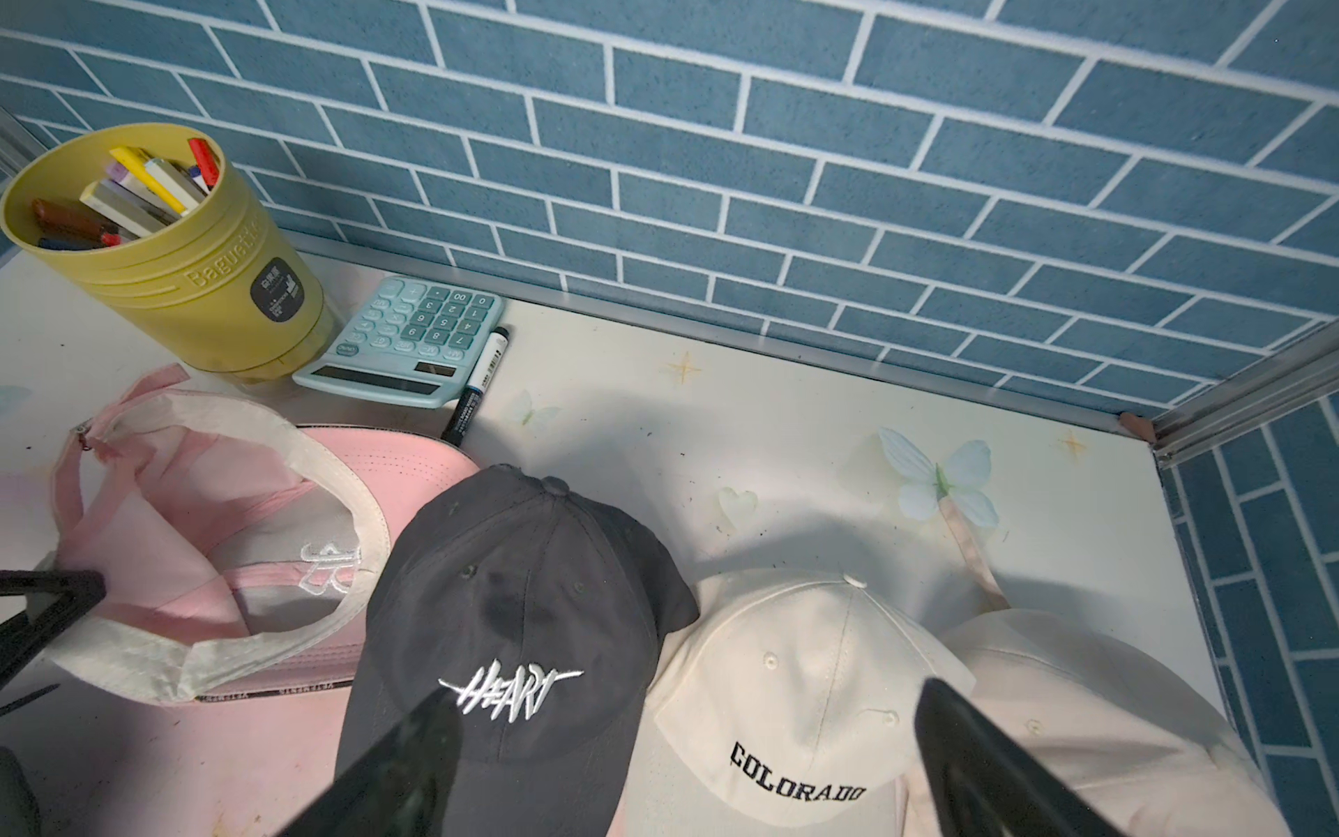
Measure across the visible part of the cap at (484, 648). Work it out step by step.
True size ~ 17.2 cm
Opposite edges: (370, 600), (640, 714)
Apparent size = sqrt((640 - 370)**2 + (714 - 600)**2) = 293 px
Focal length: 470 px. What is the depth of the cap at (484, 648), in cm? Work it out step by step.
Distance from the camera = focal length * true size / apparent size = 470 * 17.2 / 293 = 27.6 cm
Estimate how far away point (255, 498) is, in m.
0.35
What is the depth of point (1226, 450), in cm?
45.0
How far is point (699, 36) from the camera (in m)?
0.30
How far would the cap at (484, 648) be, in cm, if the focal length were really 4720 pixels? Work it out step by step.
Distance from the camera = focal length * true size / apparent size = 4720 * 17.2 / 293 = 277.1 cm
